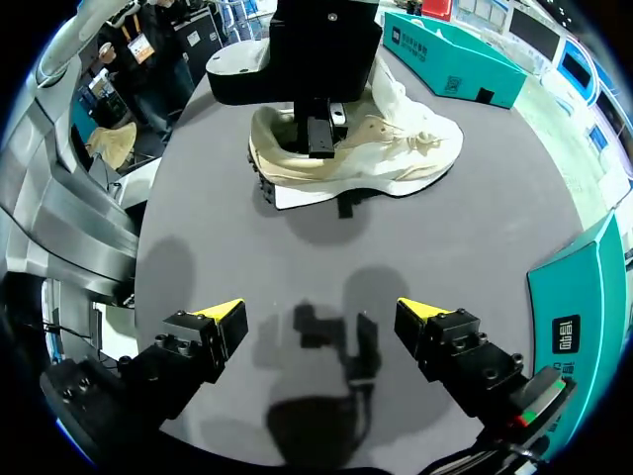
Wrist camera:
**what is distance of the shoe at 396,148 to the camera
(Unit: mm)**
around 207 millimetres

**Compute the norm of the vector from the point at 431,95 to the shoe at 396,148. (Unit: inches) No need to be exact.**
around 12 inches

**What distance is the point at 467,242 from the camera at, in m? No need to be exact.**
around 0.23 metres

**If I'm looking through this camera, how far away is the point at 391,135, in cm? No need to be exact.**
around 19 centimetres

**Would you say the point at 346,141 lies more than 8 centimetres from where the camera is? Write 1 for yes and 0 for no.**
1

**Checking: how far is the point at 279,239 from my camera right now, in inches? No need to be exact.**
around 10 inches

